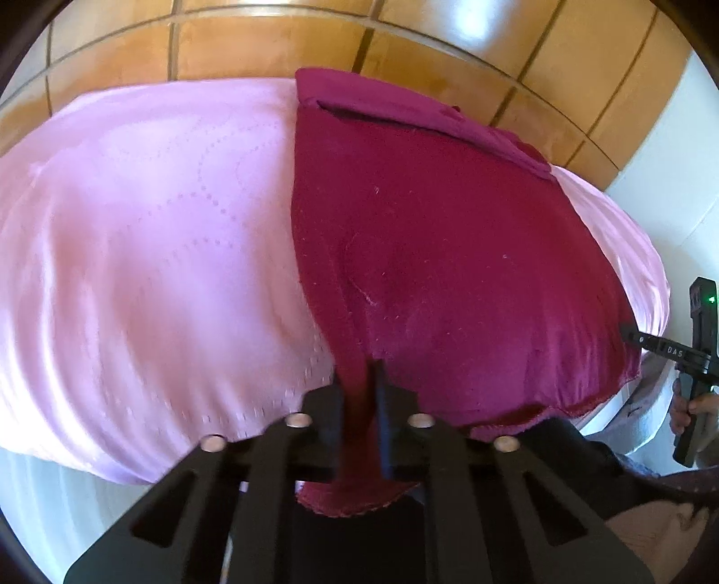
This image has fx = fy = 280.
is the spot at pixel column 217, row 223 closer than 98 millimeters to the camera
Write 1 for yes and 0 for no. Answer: 0
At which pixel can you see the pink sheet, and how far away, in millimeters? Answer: column 148, row 252, 126 millimeters
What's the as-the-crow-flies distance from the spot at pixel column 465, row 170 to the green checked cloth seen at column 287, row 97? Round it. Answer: This photo doesn't show any green checked cloth.
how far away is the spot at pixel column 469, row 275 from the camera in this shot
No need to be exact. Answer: The spot at pixel column 469, row 275 sits about 168 millimeters away.
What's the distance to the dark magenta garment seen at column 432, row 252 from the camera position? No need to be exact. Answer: Close to 169 millimeters.
